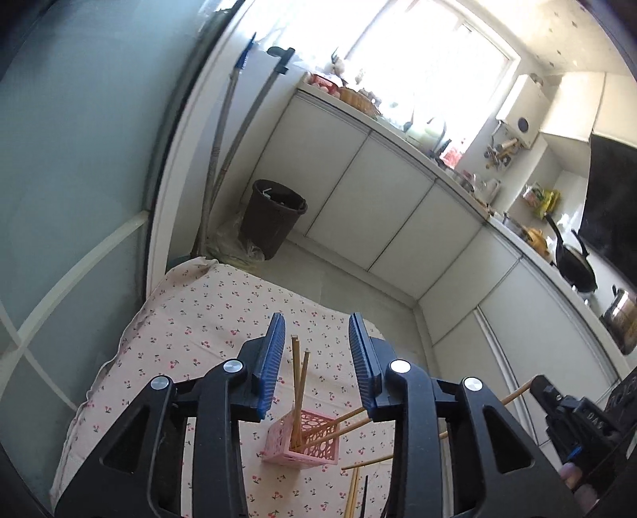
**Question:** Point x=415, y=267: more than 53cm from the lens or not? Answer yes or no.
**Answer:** yes

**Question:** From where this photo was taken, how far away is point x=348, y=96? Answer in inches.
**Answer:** approximately 40.0in

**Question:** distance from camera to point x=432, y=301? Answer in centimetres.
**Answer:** approximately 130.6cm

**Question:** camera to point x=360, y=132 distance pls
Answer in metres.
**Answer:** approximately 1.009m

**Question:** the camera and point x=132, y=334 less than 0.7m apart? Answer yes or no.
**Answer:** yes

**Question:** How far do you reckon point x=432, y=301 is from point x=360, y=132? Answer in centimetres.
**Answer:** approximately 99.5cm

